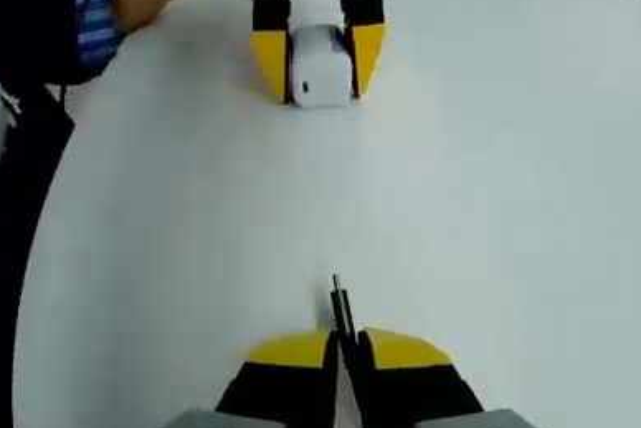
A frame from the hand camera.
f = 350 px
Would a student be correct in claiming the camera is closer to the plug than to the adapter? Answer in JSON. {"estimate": "yes"}
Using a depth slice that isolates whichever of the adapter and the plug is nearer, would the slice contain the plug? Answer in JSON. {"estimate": "yes"}
